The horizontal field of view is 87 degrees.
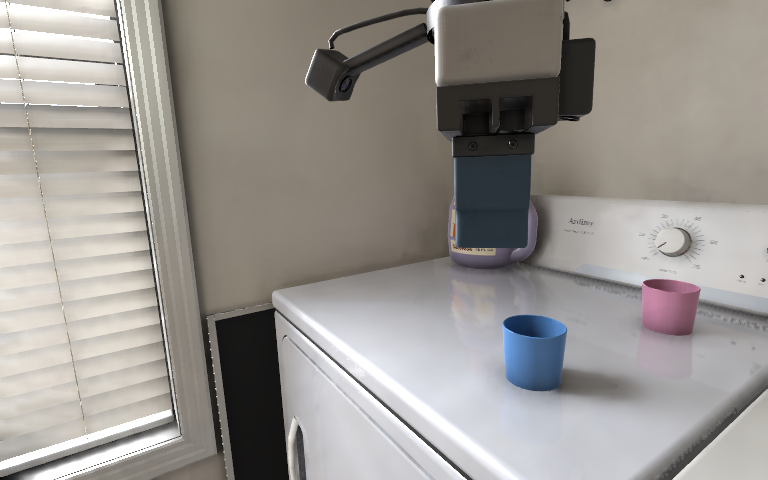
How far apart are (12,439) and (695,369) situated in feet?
3.618

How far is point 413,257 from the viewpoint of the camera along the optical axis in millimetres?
1095

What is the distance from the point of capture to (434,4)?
20.2 cm

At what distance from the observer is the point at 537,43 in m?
0.170

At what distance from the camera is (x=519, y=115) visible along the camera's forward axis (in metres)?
0.195

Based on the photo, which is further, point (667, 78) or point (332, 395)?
point (667, 78)

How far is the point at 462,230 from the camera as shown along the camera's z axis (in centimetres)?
22.4

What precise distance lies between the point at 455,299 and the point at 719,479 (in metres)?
0.455

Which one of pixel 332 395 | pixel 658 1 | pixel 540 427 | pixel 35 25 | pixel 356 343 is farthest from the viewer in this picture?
pixel 658 1

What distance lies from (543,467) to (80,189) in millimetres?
846

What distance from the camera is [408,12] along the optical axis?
9.07 inches

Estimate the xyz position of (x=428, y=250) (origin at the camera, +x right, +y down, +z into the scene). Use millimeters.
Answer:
(123, 29, 1120)

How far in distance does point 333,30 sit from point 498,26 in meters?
0.824

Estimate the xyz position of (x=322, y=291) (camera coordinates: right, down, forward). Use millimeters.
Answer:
(-124, 104, 813)

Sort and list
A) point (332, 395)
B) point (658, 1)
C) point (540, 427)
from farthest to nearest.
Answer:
point (658, 1)
point (332, 395)
point (540, 427)

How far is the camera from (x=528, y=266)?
3.109 ft

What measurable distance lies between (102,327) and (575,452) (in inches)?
33.11

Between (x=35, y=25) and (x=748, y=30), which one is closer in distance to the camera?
(x=35, y=25)

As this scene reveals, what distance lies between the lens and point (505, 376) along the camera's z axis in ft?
1.530

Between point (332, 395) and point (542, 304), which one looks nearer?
point (332, 395)

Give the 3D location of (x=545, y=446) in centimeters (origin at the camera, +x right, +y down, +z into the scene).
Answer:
(14.0, 17.9, 35.0)

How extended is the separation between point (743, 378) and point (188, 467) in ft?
3.140

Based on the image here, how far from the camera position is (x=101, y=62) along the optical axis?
0.771 m
